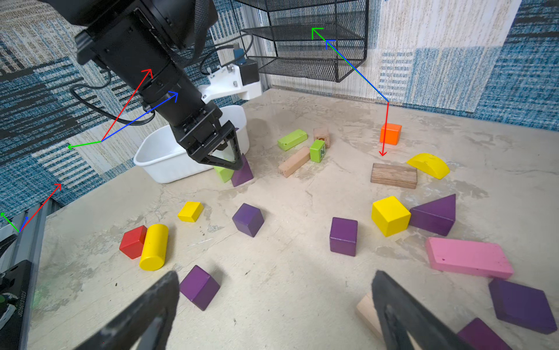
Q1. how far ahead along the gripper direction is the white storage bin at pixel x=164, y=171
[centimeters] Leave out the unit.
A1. 30

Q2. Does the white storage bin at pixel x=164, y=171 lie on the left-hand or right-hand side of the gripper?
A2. left

